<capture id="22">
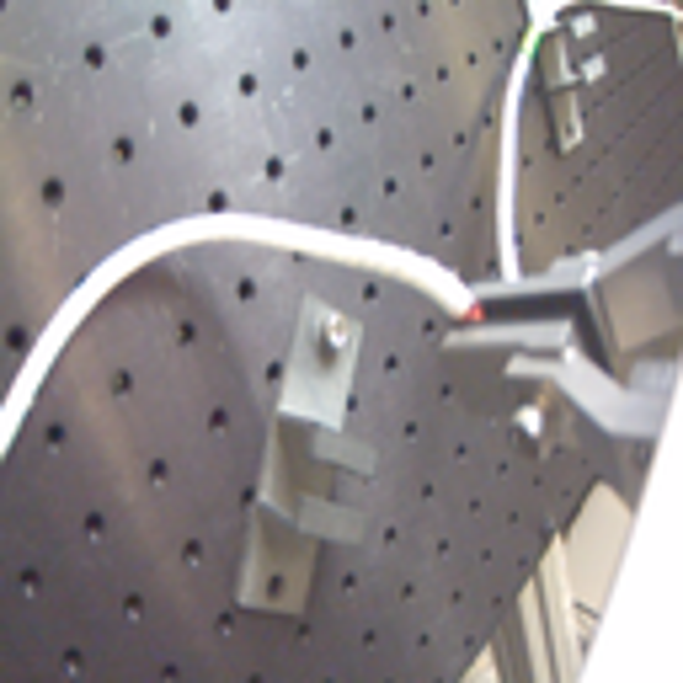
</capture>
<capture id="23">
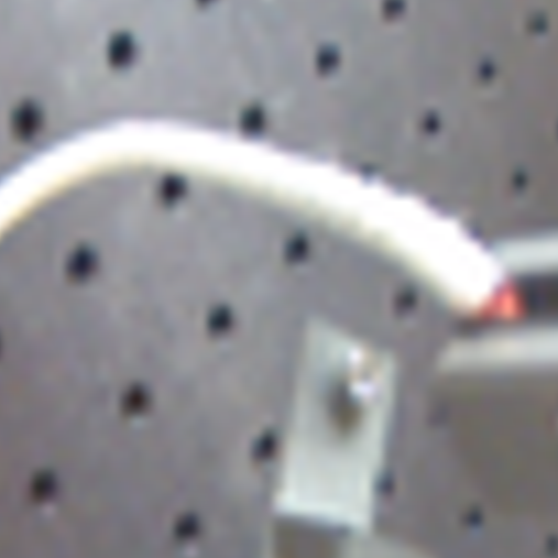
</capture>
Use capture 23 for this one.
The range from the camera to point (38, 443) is 22.5 centimeters.
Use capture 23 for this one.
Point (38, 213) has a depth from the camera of 22.6 centimeters.
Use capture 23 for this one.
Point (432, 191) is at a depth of 29.2 centimeters.
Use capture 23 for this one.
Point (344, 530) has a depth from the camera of 23.8 centimeters.
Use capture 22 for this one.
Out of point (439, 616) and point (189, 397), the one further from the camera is point (439, 616).
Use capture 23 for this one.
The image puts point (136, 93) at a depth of 24.0 centimeters.
